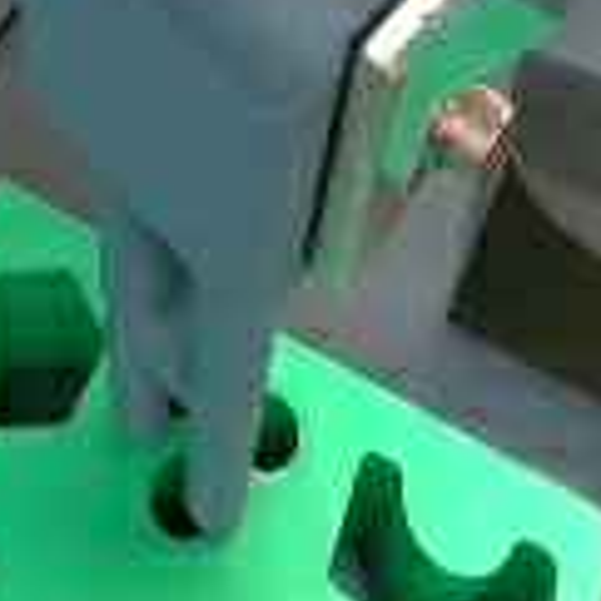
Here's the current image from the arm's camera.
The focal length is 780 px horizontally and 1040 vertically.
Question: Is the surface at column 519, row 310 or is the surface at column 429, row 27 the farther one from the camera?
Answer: surface at column 519, row 310

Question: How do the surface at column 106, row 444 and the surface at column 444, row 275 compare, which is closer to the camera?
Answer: surface at column 106, row 444

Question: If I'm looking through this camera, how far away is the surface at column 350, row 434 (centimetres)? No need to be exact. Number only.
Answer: 26

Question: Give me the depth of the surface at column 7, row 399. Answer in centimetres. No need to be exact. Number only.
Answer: 30

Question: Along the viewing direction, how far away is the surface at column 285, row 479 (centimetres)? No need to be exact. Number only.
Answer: 25

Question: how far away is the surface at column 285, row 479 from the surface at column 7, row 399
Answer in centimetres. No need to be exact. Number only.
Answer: 12

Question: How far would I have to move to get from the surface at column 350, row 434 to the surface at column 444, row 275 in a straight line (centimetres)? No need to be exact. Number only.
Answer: 12

